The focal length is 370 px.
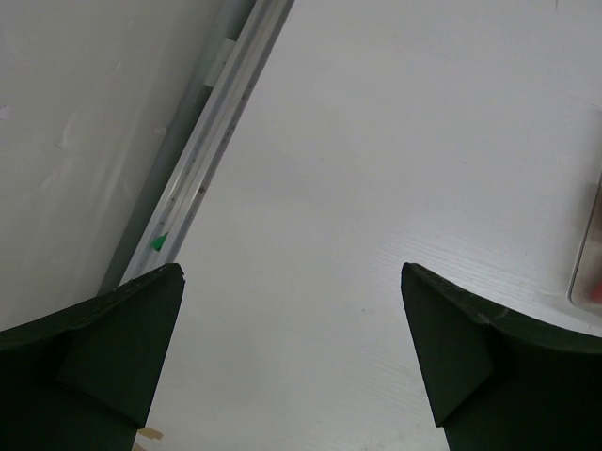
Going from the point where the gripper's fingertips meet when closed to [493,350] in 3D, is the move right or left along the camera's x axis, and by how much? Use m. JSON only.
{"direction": "right", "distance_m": 0.046}

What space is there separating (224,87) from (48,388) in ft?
1.406

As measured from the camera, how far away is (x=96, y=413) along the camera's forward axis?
0.090 meters

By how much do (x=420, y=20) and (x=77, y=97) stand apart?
1.248 ft

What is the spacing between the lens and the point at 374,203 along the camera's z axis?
39.1 centimetres

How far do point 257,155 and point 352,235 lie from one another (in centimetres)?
13.5

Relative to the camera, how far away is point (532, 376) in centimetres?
6.5

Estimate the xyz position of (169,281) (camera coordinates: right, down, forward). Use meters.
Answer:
(-0.050, 0.019, 0.138)

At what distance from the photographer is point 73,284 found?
381 millimetres

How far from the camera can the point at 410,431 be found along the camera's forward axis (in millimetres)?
349

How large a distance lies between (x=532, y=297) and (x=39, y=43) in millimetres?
473

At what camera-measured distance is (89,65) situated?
0.297 m

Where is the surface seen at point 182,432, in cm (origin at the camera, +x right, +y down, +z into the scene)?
(-11.6, 19.3, 34.9)

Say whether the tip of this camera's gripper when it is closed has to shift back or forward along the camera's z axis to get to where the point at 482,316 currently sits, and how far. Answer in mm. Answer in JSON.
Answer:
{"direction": "back", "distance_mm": 61}

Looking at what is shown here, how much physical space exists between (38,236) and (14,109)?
0.110 m

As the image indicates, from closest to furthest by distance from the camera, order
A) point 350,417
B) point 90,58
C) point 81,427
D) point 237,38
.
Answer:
point 81,427 → point 90,58 → point 350,417 → point 237,38

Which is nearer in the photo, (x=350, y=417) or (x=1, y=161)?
(x=1, y=161)

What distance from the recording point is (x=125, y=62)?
338 millimetres

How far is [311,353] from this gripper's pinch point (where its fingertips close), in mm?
238

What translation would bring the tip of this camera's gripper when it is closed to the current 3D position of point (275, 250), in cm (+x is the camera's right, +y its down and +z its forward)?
(-2.4, 0.4, 23.3)

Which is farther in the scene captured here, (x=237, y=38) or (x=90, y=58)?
(x=237, y=38)

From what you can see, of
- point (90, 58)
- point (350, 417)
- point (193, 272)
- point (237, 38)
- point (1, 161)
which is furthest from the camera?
point (237, 38)

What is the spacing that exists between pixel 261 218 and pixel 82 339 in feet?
1.007

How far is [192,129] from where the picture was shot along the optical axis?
0.475m

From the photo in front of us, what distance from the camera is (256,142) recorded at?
406 mm

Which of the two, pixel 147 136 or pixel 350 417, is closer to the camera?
pixel 350 417

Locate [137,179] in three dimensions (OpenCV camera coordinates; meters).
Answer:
(-0.197, -0.060, 0.435)
